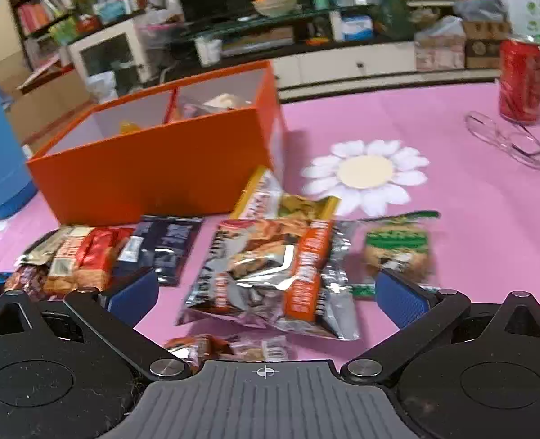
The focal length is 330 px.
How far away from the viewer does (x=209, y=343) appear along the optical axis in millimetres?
173

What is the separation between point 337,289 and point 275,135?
0.20 meters

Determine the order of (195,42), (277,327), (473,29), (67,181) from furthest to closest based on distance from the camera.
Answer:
(195,42) → (473,29) → (67,181) → (277,327)

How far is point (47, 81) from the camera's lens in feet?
4.71

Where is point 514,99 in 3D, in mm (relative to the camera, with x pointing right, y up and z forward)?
(310, 145, 322)

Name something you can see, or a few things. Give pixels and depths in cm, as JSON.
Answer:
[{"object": "orange box", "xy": [155, 165], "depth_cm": 29.3}, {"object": "silver-orange packet", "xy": [276, 278], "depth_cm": 19.0}]

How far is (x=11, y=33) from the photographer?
1.59 metres

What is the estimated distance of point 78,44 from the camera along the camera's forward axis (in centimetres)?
150.2

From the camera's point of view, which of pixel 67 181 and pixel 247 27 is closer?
pixel 67 181

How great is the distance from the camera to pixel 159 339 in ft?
0.73

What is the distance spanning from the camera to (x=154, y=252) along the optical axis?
0.915 ft

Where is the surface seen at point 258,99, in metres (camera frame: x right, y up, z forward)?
(-0.010, 0.100, 0.269)

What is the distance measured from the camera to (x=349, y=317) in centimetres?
17.4

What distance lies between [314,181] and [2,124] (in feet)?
1.69

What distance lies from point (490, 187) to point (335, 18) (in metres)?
1.36

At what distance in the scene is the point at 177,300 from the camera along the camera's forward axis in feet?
0.82

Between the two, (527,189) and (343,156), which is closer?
(527,189)

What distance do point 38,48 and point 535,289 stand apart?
267.0 cm
